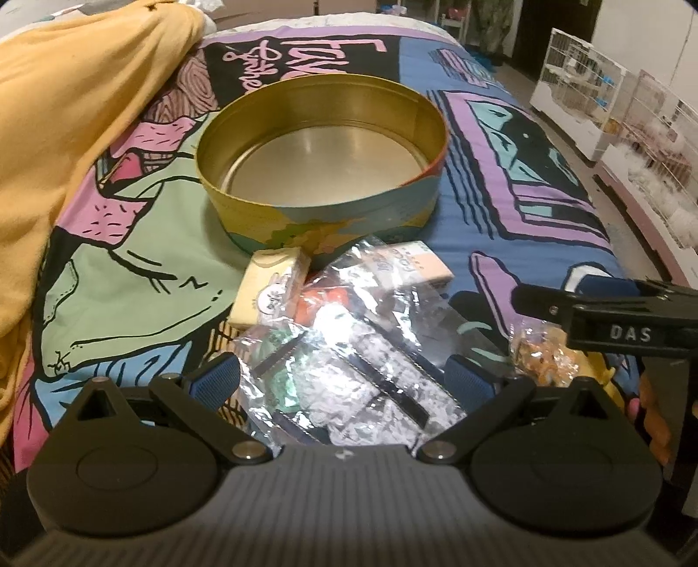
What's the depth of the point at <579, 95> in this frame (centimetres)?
It's about 129.8 cm away.

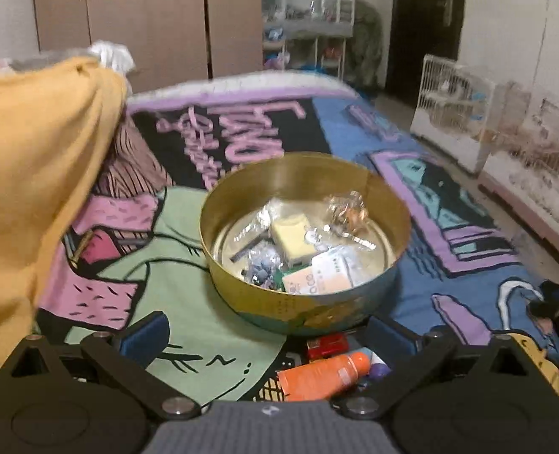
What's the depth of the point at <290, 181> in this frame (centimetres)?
It's about 50.3 cm away.

